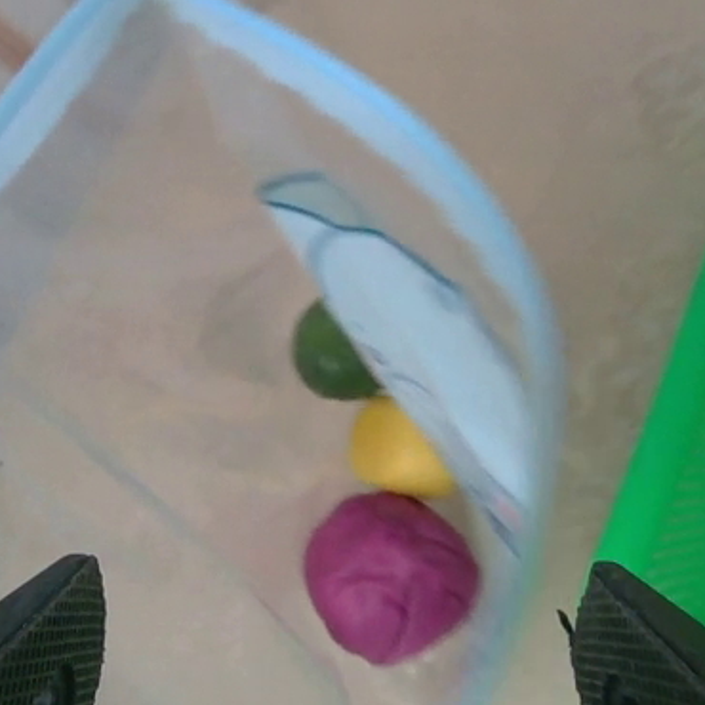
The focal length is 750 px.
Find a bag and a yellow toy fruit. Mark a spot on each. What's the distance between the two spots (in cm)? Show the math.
Bag: at (183, 174), depth ~ 63.5 cm
Yellow toy fruit: at (397, 460), depth ~ 35.3 cm
Difference in the image plane ~ 25.3 cm
Depth difference = 63.5 - 35.3 = 28.2 cm
Total distance = sqrt(difference in the image plane**2 + depth difference**2) = sqrt(25.3**2 + 28.2**2) = 37.9 cm
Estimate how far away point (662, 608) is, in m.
0.080
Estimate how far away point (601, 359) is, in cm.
41.1
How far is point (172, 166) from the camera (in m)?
0.646
